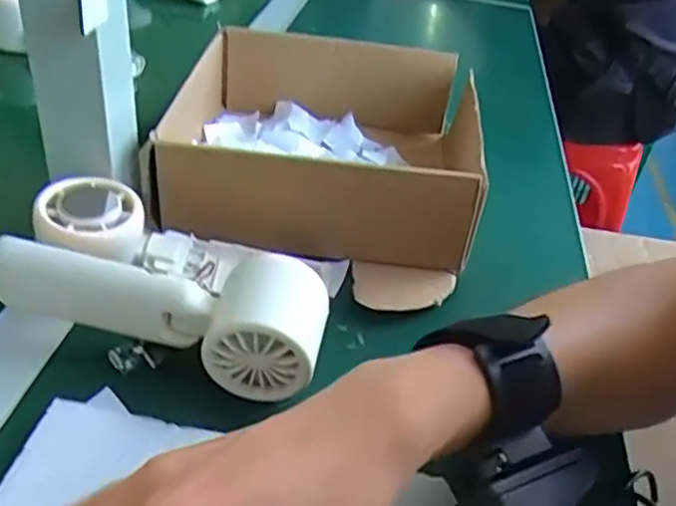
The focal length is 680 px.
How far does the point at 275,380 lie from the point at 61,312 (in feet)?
0.383

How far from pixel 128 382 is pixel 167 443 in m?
0.053

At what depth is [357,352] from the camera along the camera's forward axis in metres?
0.383

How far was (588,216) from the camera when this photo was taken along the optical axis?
1.527 m

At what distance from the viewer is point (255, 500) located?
211 mm

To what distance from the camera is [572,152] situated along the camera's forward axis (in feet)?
4.421

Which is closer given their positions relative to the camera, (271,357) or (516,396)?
(516,396)

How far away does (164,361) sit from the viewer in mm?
357

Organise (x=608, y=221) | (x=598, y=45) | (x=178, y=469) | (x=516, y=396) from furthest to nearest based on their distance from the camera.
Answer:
1. (x=608, y=221)
2. (x=598, y=45)
3. (x=516, y=396)
4. (x=178, y=469)

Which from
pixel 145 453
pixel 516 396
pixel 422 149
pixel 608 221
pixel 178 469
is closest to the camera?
pixel 178 469

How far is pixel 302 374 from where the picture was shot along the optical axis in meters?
0.330

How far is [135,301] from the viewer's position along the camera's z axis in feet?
1.103

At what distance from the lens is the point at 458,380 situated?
10.25 inches

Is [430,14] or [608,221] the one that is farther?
[608,221]

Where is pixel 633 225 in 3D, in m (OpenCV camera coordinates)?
(0.923, -0.086, 2.134)

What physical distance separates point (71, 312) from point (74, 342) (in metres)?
0.016

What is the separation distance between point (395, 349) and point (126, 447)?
0.506 ft

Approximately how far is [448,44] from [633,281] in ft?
2.563

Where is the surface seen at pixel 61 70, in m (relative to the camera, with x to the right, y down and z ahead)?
(-0.146, -0.097, 0.361)

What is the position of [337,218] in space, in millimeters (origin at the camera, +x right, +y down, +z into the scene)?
(0, -21, 418)

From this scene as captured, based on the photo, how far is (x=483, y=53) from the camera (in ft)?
3.226

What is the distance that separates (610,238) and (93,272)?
1.112m

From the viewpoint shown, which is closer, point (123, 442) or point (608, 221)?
point (123, 442)
